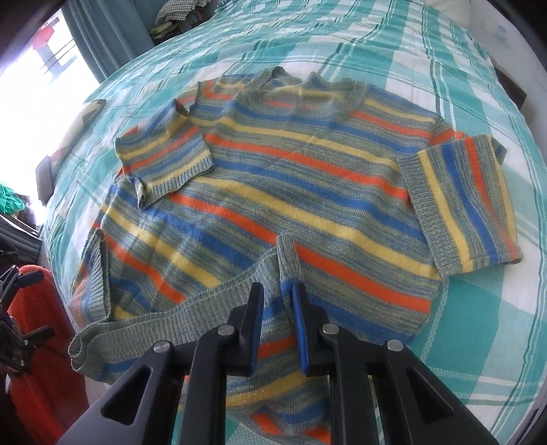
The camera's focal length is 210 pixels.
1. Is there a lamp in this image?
no
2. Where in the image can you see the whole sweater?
(274, 178)
